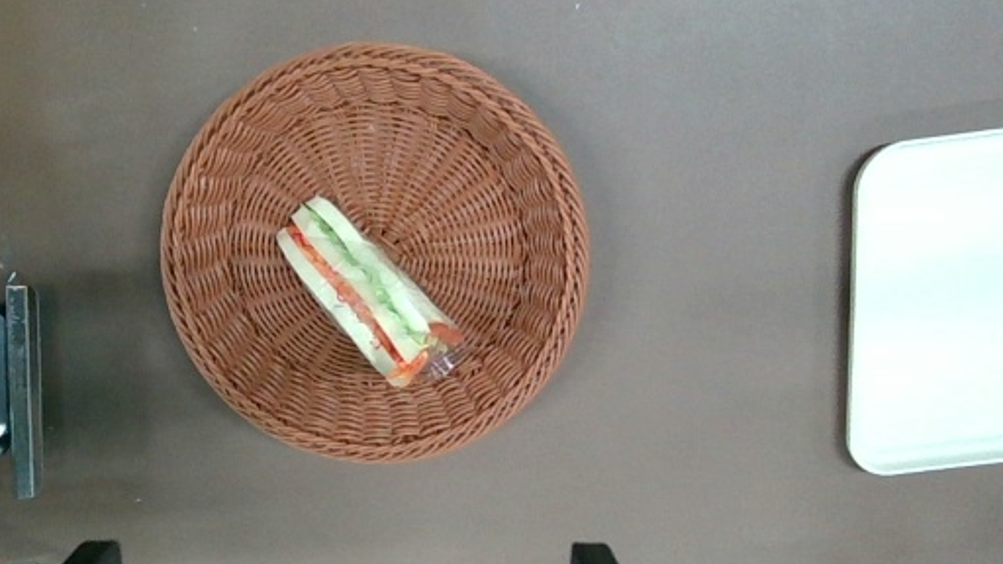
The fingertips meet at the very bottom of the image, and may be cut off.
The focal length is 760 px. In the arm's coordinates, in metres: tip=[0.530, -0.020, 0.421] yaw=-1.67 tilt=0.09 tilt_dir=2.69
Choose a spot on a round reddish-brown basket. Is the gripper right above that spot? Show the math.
Round reddish-brown basket: pixel (228, 126)
Where the gripper would land: (405, 247)
Error right in the image ≈ -0.115 m
Error up in the image ≈ 0.088 m
Image right, in the arm's axes = (cos(yaw), sin(yaw)) = (cos(-1.67), sin(-1.67)) = (-0.099, -0.995)
Image up, in the arm's axes = (-sin(yaw), cos(yaw)) = (0.995, -0.099)
Move = error right × image right + error up × image up = -0.115 × (-0.099, -0.995) + 0.088 × (0.995, -0.099) = (0.099, 0.106) m
New position = tip + move = (0.530, -0.020) + (0.099, 0.106) = (0.629, 0.086) m
Distance to move = √(0.099² + 0.106²) = 0.145 m
Lined up (within 0.02 m)? 0.145 ≥ 0.02, so no
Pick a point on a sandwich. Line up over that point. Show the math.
Sandwich: pixel (367, 294)
Where the gripper would land: (405, 247)
Error right in the image ≈ -0.022 m
Error up in the image ≈ -0.018 m
Image right, in the arm's axes = (cos(yaw), sin(yaw)) = (cos(-1.67), sin(-1.67)) = (-0.099, -0.995)
Image up, in the arm's axes = (-sin(yaw), cos(yaw)) = (0.995, -0.099)
Move = error right × image right + error up × image up = -0.022 × (-0.099, -0.995) + (-0.018) × (0.995, -0.099) = (-0.016, 0.024) m
New position = tip + move = (0.530, -0.020) + (-0.016, 0.024) = (0.514, 0.004) m
Distance to move = √((-0.016)² + 0.024²) = 0.029 m
Already lined up (within 0.02 m)? 0.029 ≥ 0.02, so no
